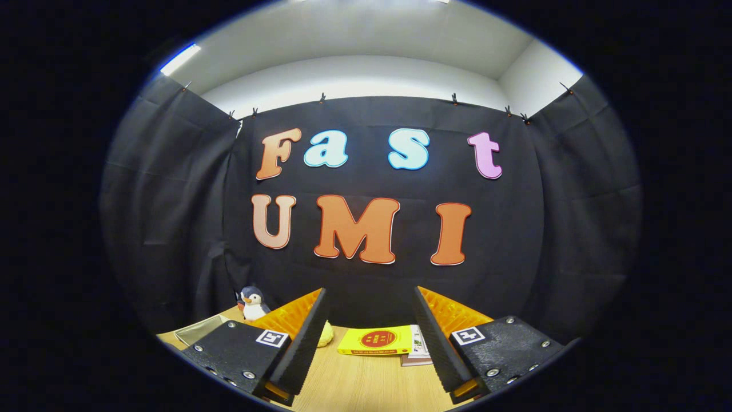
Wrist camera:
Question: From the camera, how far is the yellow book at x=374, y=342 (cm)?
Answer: Around 54.0 cm.

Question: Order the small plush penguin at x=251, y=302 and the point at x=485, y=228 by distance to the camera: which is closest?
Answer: The small plush penguin at x=251, y=302.

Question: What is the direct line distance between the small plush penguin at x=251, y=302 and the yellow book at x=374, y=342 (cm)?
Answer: Around 53.7 cm.

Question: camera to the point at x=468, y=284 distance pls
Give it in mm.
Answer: Around 739 mm.

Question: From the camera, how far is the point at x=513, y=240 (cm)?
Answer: Around 71.8 cm.

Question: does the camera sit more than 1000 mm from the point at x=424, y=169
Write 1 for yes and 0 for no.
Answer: 0

